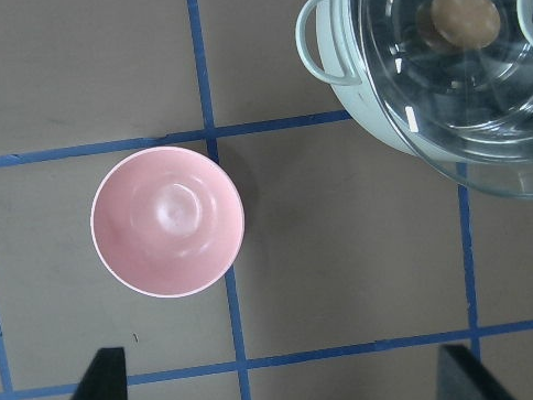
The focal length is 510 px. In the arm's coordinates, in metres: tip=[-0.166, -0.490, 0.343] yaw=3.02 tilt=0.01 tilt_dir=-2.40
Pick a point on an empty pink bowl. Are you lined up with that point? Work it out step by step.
Empty pink bowl: pixel (167, 223)
Where the gripper would land: (249, 198)
Error right in the image ≈ -0.080 m
Error up in the image ≈ -0.023 m
Image right, in the arm's axes = (cos(yaw), sin(yaw)) = (cos(3.02), sin(3.02)) = (-0.993, 0.121)
Image up, in the arm's axes = (-sin(yaw), cos(yaw)) = (-0.121, -0.993)
Move = error right × image right + error up × image up = -0.080 × (-0.993, 0.121) + (-0.023) × (-0.121, -0.993) = (0.082, 0.013) m
New position = tip + move = (-0.166, -0.490) + (0.082, 0.013) = (-0.084, -0.477) m
Distance to move = √(0.082² + 0.013²) = 0.083 m
Lined up (within 0.02 m)? 0.083 ≥ 0.02, so no
